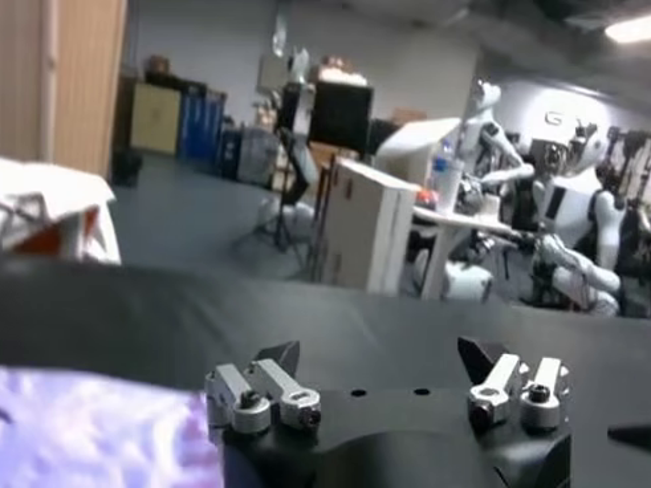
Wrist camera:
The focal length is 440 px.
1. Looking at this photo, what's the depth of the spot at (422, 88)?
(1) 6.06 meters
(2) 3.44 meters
(1)
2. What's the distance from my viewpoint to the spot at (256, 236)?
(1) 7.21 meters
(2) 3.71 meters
(2)
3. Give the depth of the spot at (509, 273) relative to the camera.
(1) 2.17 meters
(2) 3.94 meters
(2)
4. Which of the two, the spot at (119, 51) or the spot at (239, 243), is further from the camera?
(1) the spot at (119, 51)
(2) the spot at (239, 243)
(2)
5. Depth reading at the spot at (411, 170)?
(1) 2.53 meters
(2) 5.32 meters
(1)
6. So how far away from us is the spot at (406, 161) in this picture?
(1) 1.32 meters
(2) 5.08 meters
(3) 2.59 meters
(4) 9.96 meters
(3)
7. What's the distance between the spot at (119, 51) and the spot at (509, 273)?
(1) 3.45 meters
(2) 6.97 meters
(1)
